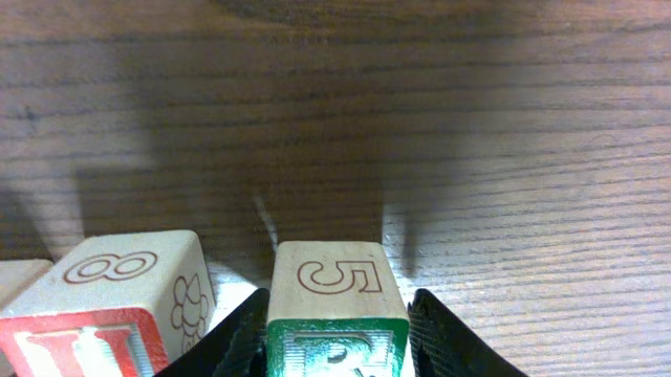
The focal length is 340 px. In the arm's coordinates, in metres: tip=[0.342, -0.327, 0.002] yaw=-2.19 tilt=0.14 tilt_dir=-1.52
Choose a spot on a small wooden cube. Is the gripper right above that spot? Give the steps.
Small wooden cube: at (339, 324)
Spot straight below the gripper: (334, 309)
Error right in the picture ≈ -0.001 m
Error up in the picture ≈ 0.014 m (measured in the arm's xy plane; from this camera angle, the point appears below the landing spot)
Picture right, in the arm's axes = (cos(yaw), sin(yaw)) = (cos(-2.19), sin(-2.19)) = (-0.580, -0.814)
Picture up, in the arm's axes = (-sin(yaw), cos(yaw)) = (0.814, -0.580)
Move = error right × picture right + error up × picture up = -0.001 × (-0.580, -0.814) + 0.014 × (0.814, -0.580) = (0.012, -0.007) m
Target = tip + move = (0.342, -0.327) + (0.012, -0.007) = (0.354, -0.334) m
Length of the move = √(0.012² + (-0.007)²) = 0.014 m
Lined up (within 0.02 m)? 0.014 < 0.02, so yes
